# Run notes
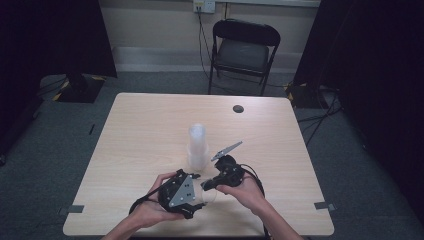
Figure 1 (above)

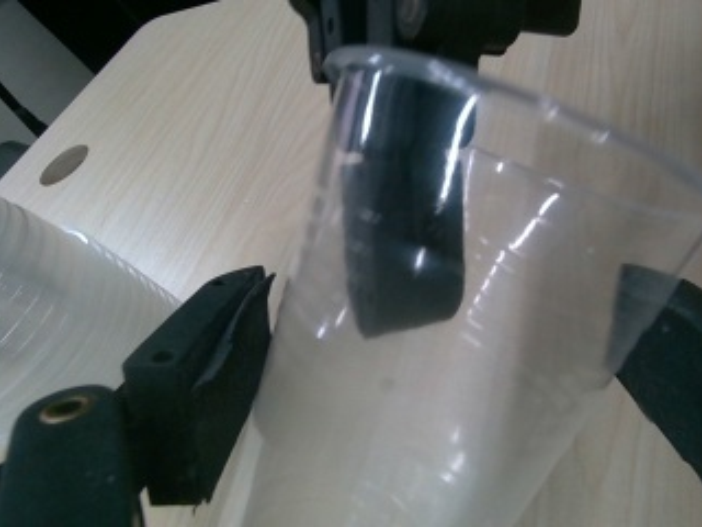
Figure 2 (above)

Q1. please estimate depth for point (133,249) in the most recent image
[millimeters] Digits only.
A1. 324

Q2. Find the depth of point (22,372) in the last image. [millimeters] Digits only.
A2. 142

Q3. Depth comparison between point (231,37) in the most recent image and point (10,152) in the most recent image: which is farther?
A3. point (10,152) in the most recent image

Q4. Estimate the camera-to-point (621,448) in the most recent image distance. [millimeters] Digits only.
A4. 149

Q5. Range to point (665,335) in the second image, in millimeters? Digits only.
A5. 78

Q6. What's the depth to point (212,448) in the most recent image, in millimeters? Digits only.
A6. 75

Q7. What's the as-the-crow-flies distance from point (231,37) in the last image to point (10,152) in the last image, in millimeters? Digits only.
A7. 970

